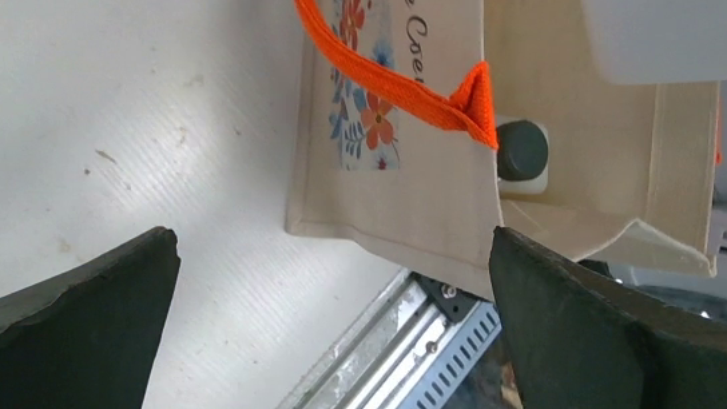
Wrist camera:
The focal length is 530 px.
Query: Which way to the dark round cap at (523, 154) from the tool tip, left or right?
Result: right
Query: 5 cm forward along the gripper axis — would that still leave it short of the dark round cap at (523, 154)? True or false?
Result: true
